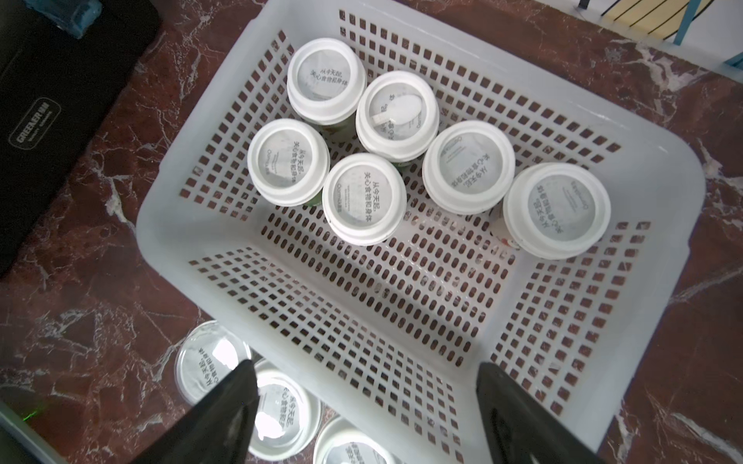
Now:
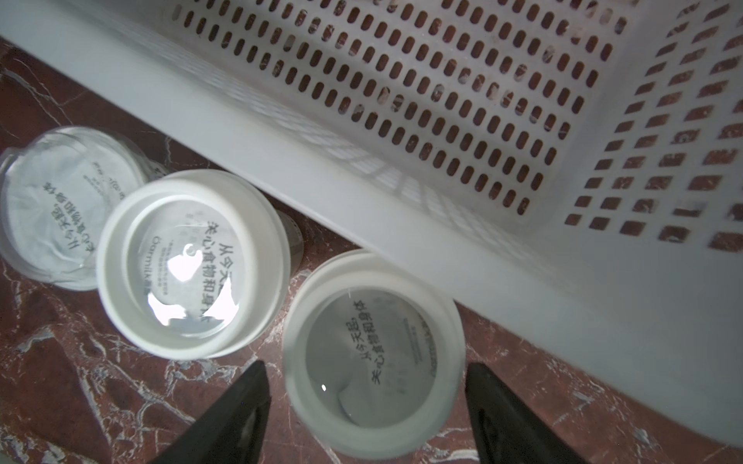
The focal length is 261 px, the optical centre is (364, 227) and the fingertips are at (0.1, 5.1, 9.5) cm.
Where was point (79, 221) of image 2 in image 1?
[213, 369]
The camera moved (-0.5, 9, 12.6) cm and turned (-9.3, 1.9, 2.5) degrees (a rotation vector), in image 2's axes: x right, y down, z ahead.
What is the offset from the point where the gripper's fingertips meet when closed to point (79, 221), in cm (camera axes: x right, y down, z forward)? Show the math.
Match in image 1: (213, 369)
Lens distortion: small
With the camera's turn undone = (213, 369) rotated by (9.3, -1.9, -2.5) degrees = (218, 326)
Shift in x = 218 − 79 = 139 px
Pixels from centre = 218 − 364 = -146 px
Depth = (focal length × move right − pixels from centre × move ahead) ÷ shift = (261 × (-0.5) − (-146) × 12.6) ÷ 139 = (-130.5 − (-1839.6)) ÷ 139 = 1709.1 ÷ 139 = 12.3 cm
Right of the camera = (x − centre x) × depth ÷ focal length = (79 − 364) × 12.3 ÷ 261 = -13.4 cm
Down from the camera = (y − centre y) × depth ÷ focal length = (221 − 227) × 12.3 ÷ 261 = -0.3 cm
Offset = (right, down, depth) − fingertips = (-13.4, -0.3, 12.3) − (0.1, 5.1, 9.5) = (-13.5, -5.4, 2.8) cm
Would closing now pinch that exact spot? no
